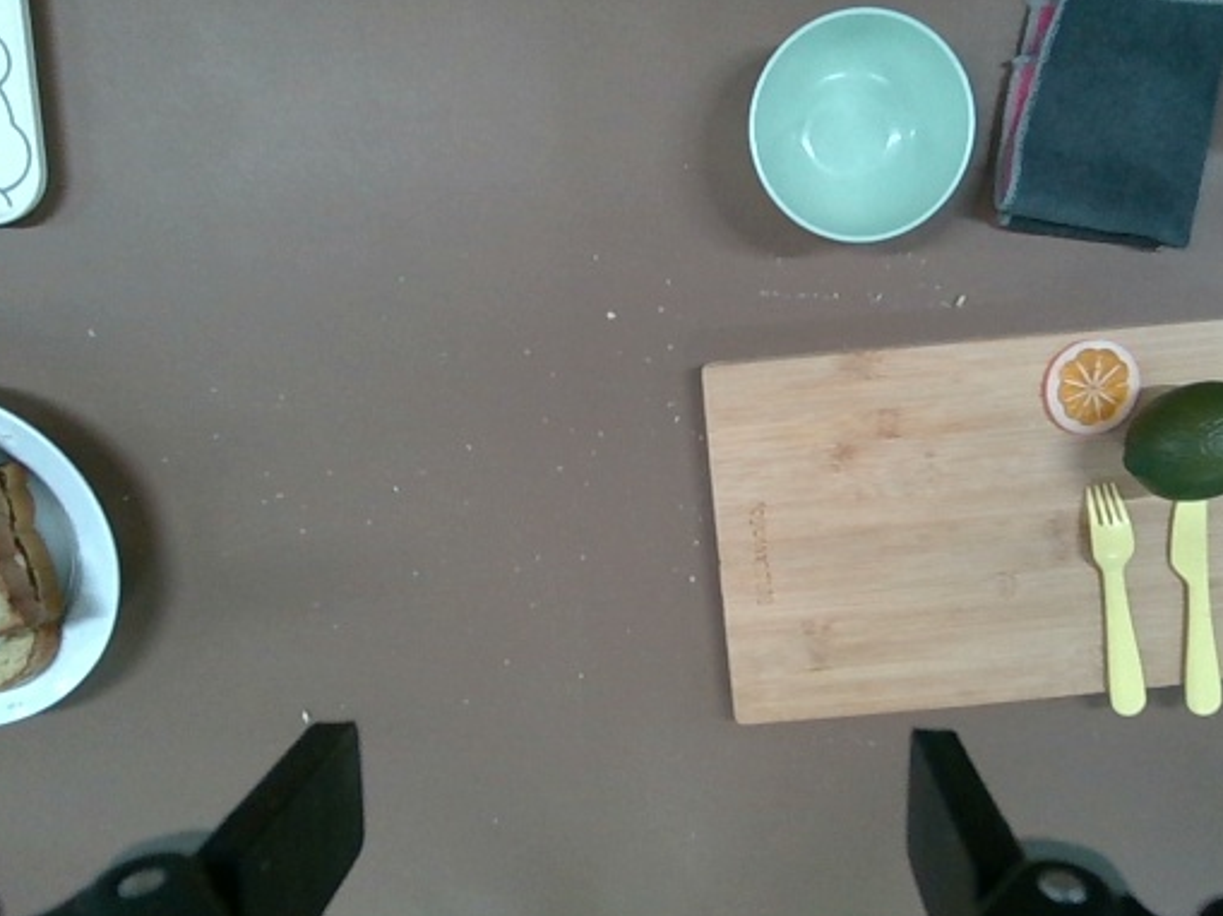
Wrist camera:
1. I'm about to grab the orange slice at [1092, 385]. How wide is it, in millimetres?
58 millimetres
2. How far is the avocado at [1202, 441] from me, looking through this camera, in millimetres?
506 millimetres
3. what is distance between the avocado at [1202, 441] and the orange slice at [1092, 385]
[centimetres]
7.1 centimetres
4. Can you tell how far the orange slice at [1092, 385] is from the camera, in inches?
21.8 inches
